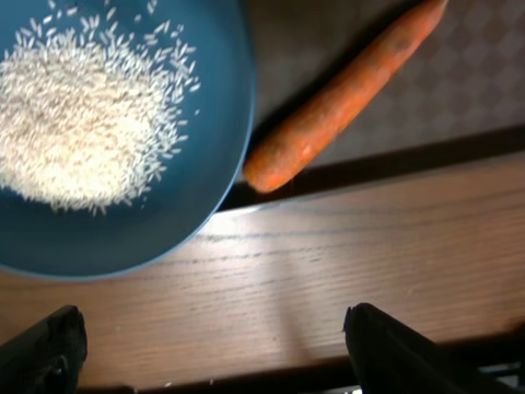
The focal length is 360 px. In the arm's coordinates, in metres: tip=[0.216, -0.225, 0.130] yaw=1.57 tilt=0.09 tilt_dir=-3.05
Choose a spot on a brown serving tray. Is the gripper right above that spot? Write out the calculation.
Brown serving tray: pixel (466, 107)
Going straight down, the gripper lands at: (213, 191)
Offset right in the image ~ 0.145 m
Offset up in the image ~ 0.043 m
Image right, in the arm's axes = (cos(yaw), sin(yaw)) = (cos(1.57), sin(1.57)) = (0.001, 1.000)
Image up, in the arm's axes = (-sin(yaw), cos(yaw)) = (-1.000, 0.001)
Move = offset right * image right + offset up * image up = 0.145 * (0.001, 1.000) + 0.043 * (-1.000, 0.001) = (-0.043, 0.145) m
Goal = tip + move = (0.216, -0.225) + (-0.043, 0.145) = (0.173, -0.080) m
Length of the move = sqrt((-0.043)**2 + 0.145**2) = 0.151 m
Lined up (within 0.02 m)? 0.151 >= 0.02, so no
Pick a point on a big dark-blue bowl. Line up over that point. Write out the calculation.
Big dark-blue bowl: pixel (72, 245)
Going straight down, the gripper lands at: (213, 191)
Offset right in the image ~ -0.086 m
Offset up in the image ~ -0.040 m
Image right, in the arm's axes = (cos(yaw), sin(yaw)) = (cos(1.57), sin(1.57)) = (0.001, 1.000)
Image up, in the arm's axes = (-sin(yaw), cos(yaw)) = (-1.000, 0.001)
Move = offset right * image right + offset up * image up = -0.086 * (0.001, 1.000) + (-0.040) * (-1.000, 0.001) = (0.040, -0.086) m
Goal = tip + move = (0.216, -0.225) + (0.040, -0.086) = (0.256, -0.311) m
Length of the move = sqrt(0.040**2 + (-0.086)**2) = 0.095 m
Lined up to begin with (within 0.02 m)? 0.095 >= 0.02, so no
